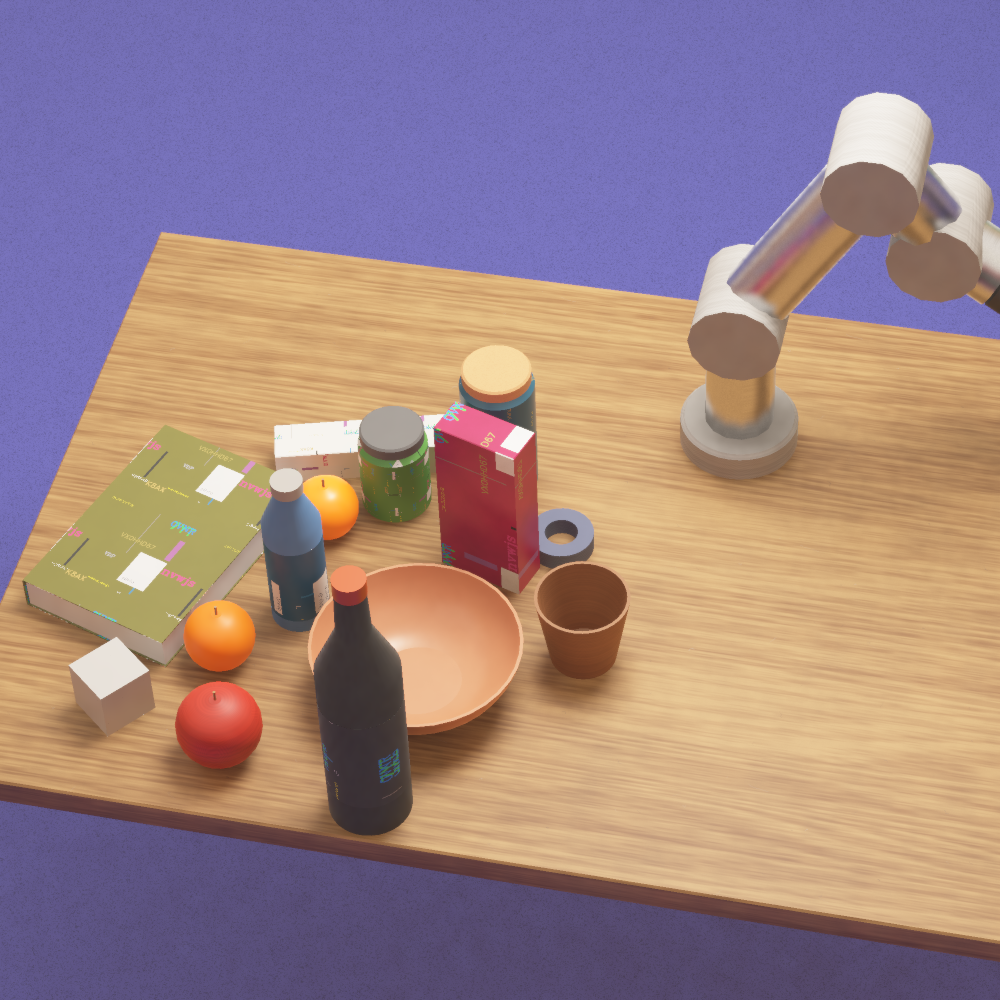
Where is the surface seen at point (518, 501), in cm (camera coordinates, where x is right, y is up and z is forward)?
(1.7, -0.1, 298.6)

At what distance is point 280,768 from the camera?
294.1 cm

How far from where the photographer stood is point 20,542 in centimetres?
396.2

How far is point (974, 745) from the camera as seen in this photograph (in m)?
2.933

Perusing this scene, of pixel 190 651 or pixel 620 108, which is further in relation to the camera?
pixel 620 108

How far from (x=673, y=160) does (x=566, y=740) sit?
5.300 ft

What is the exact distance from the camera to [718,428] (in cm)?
315.8

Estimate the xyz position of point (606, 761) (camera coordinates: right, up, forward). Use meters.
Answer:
(0.096, -0.237, 2.934)

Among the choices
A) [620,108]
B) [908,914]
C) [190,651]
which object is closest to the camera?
[908,914]

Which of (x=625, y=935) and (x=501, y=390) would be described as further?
(x=625, y=935)

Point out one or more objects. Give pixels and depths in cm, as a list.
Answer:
- jar (394,464): 308.0 cm
- bottle (293,553): 297.2 cm

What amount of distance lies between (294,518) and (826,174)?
0.572 m

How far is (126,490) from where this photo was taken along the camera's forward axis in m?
3.137

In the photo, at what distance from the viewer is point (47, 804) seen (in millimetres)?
2949

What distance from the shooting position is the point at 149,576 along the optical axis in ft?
10.038

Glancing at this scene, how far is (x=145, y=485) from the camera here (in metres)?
3.141

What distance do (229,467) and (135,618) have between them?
20.7 cm

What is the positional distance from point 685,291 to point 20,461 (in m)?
0.888
